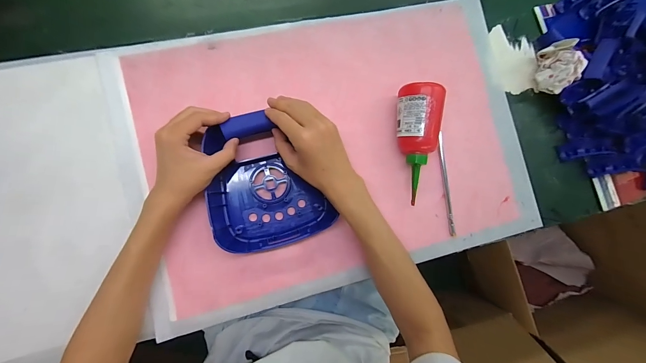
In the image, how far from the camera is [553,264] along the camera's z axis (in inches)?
43.40

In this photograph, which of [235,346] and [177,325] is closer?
[177,325]

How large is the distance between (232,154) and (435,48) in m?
0.368

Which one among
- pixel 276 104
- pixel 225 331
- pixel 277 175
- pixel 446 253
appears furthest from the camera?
pixel 225 331

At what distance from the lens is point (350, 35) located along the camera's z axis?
0.454 m

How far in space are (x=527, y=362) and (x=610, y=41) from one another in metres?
0.813

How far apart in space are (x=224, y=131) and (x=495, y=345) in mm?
942

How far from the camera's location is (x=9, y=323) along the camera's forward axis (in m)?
0.364

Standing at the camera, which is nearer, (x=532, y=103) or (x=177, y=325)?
(x=177, y=325)

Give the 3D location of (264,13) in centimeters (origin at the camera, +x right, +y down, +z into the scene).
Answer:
(-9.2, -26.6, 44.8)

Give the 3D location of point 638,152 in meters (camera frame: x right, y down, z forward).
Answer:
(0.531, -0.049, 0.478)

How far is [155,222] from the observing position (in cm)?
32.9

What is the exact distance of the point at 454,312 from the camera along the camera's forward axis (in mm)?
1084

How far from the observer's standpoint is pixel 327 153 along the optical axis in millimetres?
342

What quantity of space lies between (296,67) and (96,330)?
41.7 cm

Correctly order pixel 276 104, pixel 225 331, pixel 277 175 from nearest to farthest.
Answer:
pixel 276 104, pixel 277 175, pixel 225 331

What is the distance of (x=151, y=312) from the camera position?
1.221ft

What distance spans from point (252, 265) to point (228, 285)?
0.042 metres

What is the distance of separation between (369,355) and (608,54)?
651mm

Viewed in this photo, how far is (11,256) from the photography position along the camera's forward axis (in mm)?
376

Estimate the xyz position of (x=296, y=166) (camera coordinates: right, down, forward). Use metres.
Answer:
(-0.034, -0.019, 0.364)

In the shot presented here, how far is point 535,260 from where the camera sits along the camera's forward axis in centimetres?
113.9

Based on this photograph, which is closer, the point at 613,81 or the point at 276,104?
the point at 276,104
